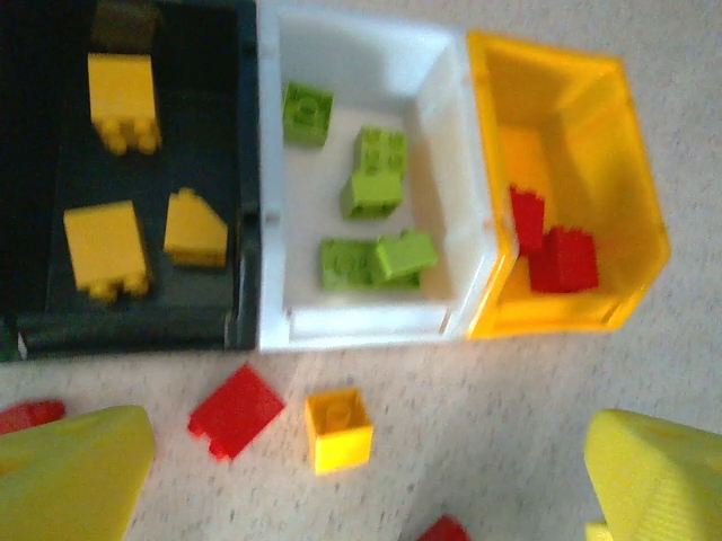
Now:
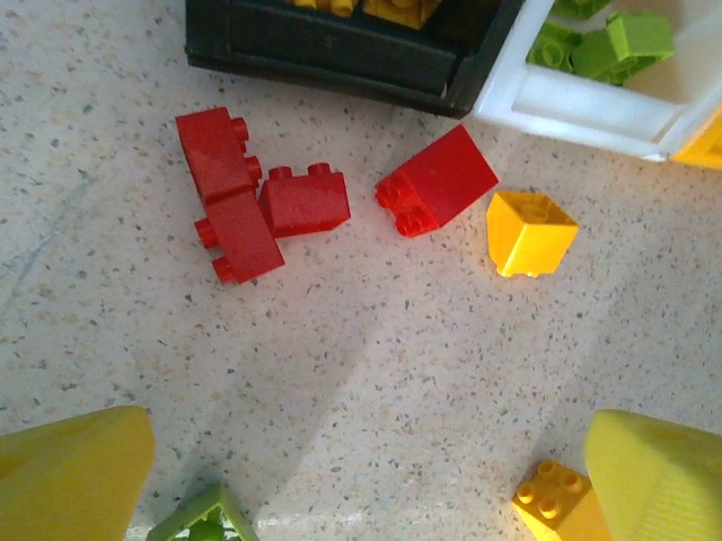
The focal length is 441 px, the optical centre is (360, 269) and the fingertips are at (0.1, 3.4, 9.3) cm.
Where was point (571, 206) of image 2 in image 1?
[391, 384]
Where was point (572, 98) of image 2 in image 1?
[346, 318]
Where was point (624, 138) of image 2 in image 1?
[412, 334]
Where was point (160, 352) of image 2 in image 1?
out of view
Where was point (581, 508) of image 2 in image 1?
out of view
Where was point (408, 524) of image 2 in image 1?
out of view
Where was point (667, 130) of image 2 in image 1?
[446, 323]
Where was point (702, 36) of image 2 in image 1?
[455, 244]
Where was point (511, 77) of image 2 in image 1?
[276, 320]
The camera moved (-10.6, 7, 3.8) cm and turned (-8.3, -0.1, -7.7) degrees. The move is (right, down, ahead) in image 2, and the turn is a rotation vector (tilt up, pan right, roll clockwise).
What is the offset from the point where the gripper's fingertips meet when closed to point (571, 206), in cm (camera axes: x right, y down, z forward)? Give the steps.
Same point in image 1: (391, 384)
Lens distortion: small
With the camera's turn undone = (391, 384) rotated by (8.3, 0.1, 7.7) degrees = (380, 321)
Parallax in x = 380 − 571 = -191 px
Pixels from centre = 380 − 360 = 20 px
Depth = (focal length × move right − pixels from centre × move ahead) ÷ parallax = (441 × (-10.6) − 20 × 3.8) ÷ (-191) = (-4674.6 − 76) ÷ (-191) = -4750.6 ÷ (-191) = 24.9 cm
Right of the camera = (x − centre x) × depth ÷ focal length = (571 − 360) × 24.9 ÷ 441 = 11.9 cm
Down from the camera = (y − centre y) × depth ÷ focal length = (206 − 269) × 24.9 ÷ 441 = -3.6 cm
Offset = (right, down, depth) − fingertips = (11.9, -3.6, 24.9) − (0.1, 3.4, 9.3) = (11.8, -7.0, 15.6) cm
Between the fingers? no
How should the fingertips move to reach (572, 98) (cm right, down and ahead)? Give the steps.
Same point in image 1: (346, 318)
Lens distortion: small
With the camera's turn undone = (346, 318) rotated by (8.3, 0.1, 7.7) degrees = (345, 252)
Parallax in x = 345 − 572 = -227 px
Pixels from centre = 345 − 360 = -15 px
Depth = (focal length × move right − pixels from centre × move ahead) ÷ parallax = (441 × (-10.6) − (-15) × 3.8) ÷ (-227) = (-4674.6 − (-57)) ÷ (-227) = -4617.6 ÷ (-227) = 20.3 cm
Right of the camera ≈ 9.9 cm
Down from the camera ≈ -8.0 cm
Offset = (right, down, depth) − fingertips = (9.9, -8.0, 20.3) − (0.1, 3.4, 9.3) = (9.8, -11.4, 11.0) cm
Between the fingers? no
